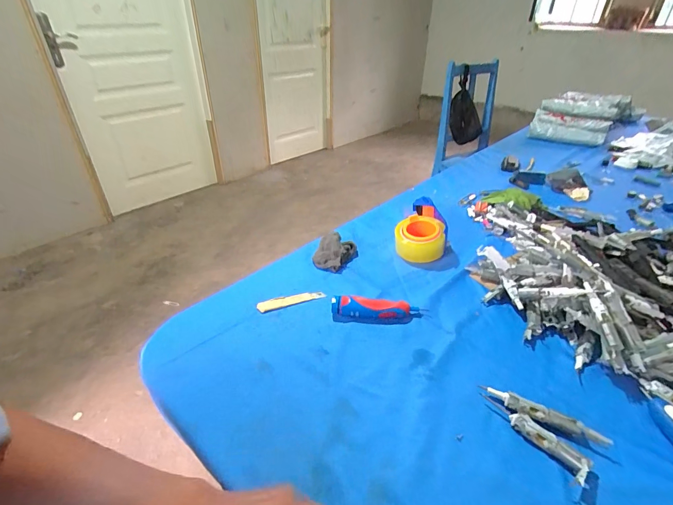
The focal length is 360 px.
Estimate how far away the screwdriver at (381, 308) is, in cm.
59.4
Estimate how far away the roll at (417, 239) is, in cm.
75.9
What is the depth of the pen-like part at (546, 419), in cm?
44.3
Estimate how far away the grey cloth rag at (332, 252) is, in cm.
73.9
